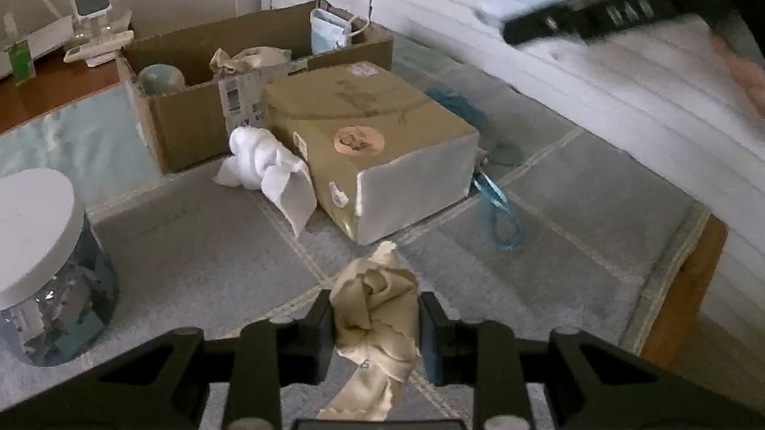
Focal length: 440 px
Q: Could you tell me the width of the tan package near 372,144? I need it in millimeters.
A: 98 millimeters
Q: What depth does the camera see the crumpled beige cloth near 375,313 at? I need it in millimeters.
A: 134 millimeters
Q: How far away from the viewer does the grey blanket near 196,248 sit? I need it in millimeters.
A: 261 millimeters
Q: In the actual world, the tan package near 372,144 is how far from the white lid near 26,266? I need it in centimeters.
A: 19.8 centimeters
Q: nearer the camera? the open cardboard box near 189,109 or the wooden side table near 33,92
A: the open cardboard box
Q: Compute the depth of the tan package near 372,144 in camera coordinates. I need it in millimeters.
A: 249 millimeters
